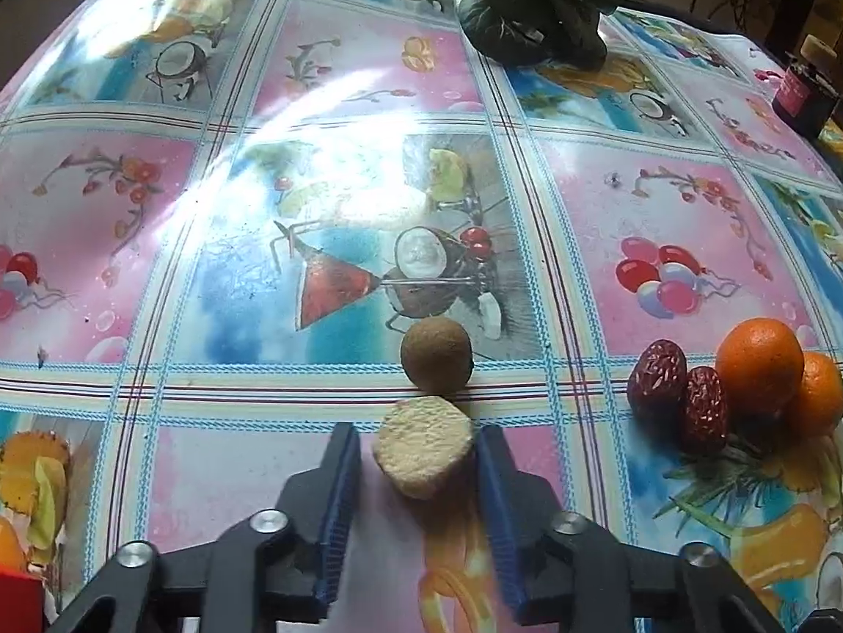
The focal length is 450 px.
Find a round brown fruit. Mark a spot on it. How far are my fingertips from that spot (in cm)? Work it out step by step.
Where the fingertips would meet: pixel (415, 450), depth ≈ 13.1 cm
Round brown fruit: pixel (436, 354), depth ≈ 12.4 cm
Ahead = object depth − fingertip depth = 12.4 − 13.1 = -0.7 cm
Right of the fingertips ≈ 0.6 cm
Down from the fingertips ≈ -2.9 cm
Straight-line distance = √(ahead² + right² + down²) = √((-0.7)² + 0.6² + (-2.9)²) = 3.0 cm
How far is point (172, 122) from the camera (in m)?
0.195
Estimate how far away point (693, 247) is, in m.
0.176
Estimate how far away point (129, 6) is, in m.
0.203
